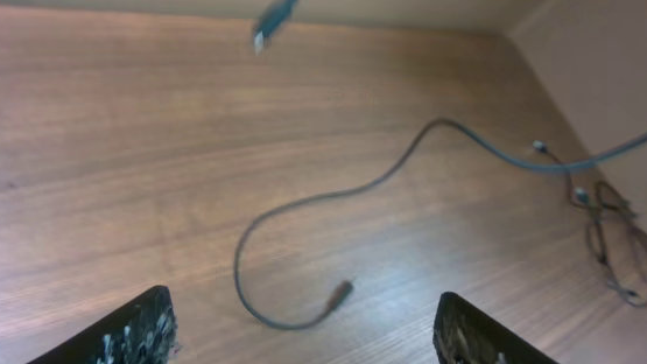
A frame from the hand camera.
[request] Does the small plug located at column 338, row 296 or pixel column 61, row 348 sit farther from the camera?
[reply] The small plug located at column 338, row 296
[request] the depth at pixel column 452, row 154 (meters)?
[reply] About 0.681 meters
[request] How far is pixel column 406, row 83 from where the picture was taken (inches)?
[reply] About 28.1 inches
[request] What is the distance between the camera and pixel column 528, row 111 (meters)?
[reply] About 0.872 meters
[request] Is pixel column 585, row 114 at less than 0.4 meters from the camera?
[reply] No
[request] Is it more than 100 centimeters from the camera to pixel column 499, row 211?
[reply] No
